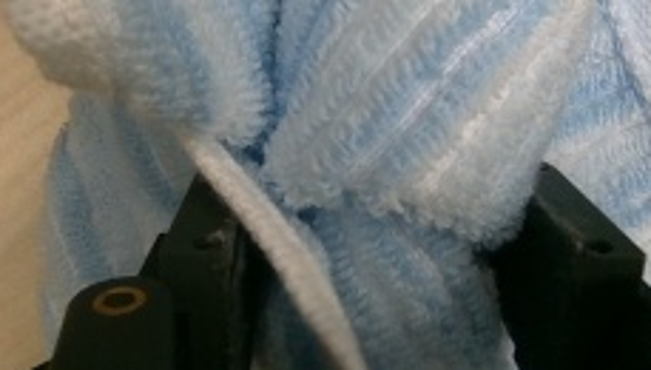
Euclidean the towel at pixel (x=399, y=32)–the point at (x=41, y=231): 9.4 centimeters.
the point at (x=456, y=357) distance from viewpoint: 8.2 centimeters.
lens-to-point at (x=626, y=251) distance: 7.2 centimeters.
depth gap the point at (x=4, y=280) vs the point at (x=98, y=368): 8.5 centimeters.
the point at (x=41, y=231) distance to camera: 13.1 centimeters.
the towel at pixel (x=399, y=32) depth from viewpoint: 7.6 centimeters.
